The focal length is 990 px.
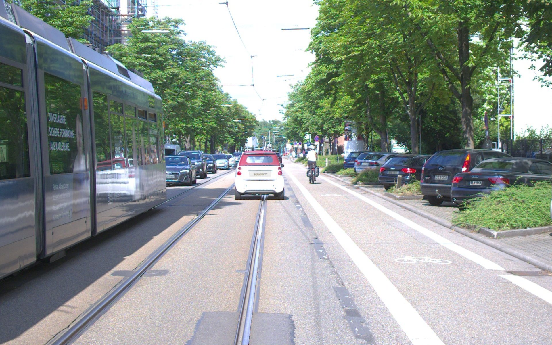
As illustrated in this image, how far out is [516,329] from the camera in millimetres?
8945

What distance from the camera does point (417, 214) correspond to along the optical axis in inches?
972

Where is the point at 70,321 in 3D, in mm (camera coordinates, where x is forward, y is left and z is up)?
(8925, 1841, -1370)

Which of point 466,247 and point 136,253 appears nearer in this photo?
point 136,253

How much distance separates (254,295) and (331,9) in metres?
50.1

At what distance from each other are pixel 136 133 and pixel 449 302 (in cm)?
986

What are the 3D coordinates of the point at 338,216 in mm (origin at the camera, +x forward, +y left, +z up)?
(23474, -1538, -1124)

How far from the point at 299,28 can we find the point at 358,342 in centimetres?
5151

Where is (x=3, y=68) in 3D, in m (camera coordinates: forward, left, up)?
(10.03, 2.76, 1.02)

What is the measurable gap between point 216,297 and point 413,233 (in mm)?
9280

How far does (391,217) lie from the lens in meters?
23.3

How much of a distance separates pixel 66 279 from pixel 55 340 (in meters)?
3.94

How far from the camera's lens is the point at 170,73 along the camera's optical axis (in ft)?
232

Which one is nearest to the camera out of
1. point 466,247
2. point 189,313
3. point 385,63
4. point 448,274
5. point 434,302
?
point 189,313

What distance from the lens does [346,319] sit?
29.9ft

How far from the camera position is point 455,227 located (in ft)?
67.6

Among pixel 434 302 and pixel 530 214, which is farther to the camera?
pixel 530 214

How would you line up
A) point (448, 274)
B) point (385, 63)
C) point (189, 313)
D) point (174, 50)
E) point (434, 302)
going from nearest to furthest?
1. point (189, 313)
2. point (434, 302)
3. point (448, 274)
4. point (385, 63)
5. point (174, 50)

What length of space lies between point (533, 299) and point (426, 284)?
1.39 meters

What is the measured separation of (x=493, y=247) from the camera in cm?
1649

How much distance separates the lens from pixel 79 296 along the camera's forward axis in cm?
1043

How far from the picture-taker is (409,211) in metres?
25.6

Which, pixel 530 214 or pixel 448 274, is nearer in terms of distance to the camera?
pixel 448 274
